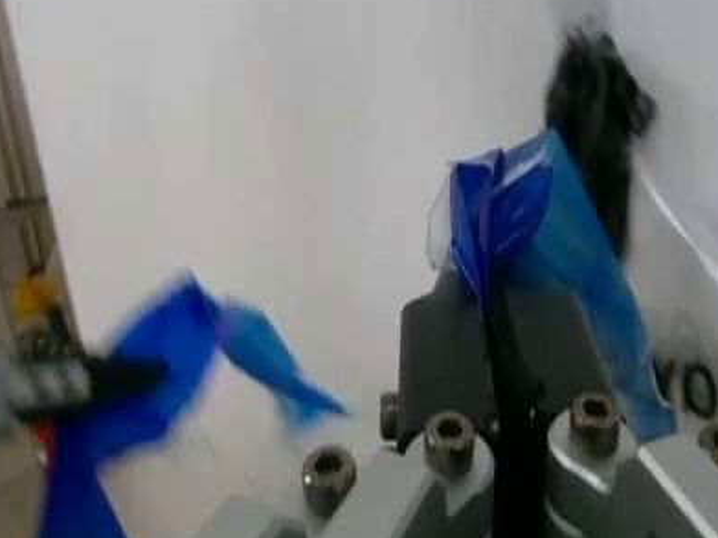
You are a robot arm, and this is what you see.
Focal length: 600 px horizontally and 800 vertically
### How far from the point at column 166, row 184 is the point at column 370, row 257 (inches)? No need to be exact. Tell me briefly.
I get 12 inches.

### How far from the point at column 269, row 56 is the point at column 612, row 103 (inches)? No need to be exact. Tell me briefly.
I get 14 inches.

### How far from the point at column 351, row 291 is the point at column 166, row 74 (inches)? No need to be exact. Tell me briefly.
I get 12 inches.

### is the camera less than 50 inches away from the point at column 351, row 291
Yep

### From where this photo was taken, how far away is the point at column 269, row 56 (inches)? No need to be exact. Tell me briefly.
The depth is 24 inches.

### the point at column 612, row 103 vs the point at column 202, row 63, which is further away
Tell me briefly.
The point at column 202, row 63 is more distant.

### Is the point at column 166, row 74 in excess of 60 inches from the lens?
Nope

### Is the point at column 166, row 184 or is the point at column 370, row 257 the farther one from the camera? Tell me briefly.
The point at column 166, row 184 is the farther one.

